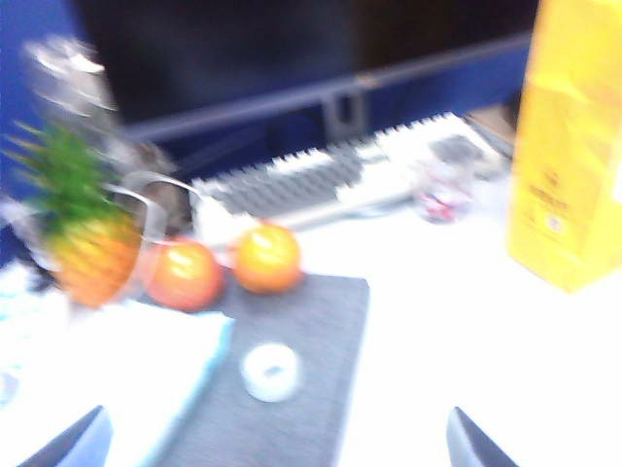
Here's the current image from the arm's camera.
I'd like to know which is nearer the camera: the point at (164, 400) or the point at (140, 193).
The point at (164, 400) is nearer the lens.
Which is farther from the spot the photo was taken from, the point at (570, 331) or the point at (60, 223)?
the point at (60, 223)
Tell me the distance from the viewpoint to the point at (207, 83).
Around 512 millimeters.
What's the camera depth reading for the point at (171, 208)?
It's roughly 609 millimeters from the lens.
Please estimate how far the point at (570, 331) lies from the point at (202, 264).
363 millimeters or so.
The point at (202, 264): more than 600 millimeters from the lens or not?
No.
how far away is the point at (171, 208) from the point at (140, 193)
Close to 46 millimeters.
